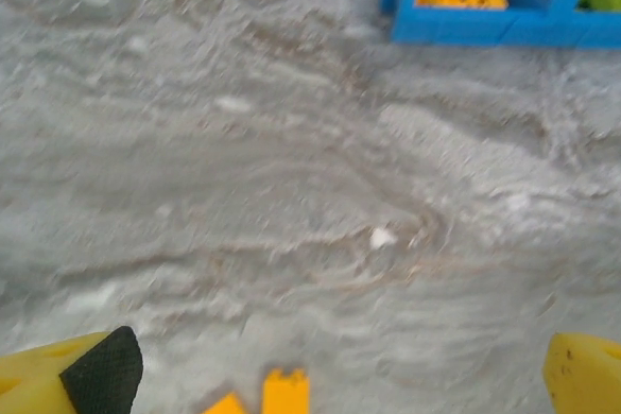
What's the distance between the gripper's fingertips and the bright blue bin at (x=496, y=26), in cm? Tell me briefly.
38.4 centimetres, roughly.
